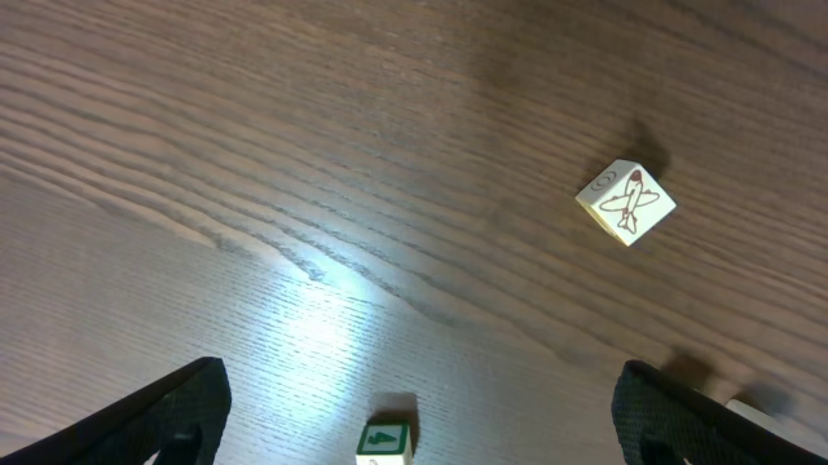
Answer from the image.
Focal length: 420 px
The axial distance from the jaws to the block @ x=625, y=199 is 0.121 m.
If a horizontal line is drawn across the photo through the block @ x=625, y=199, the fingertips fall below it.
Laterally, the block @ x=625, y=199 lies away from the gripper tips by 0.103 m right.
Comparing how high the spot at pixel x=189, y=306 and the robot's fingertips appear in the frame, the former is higher.
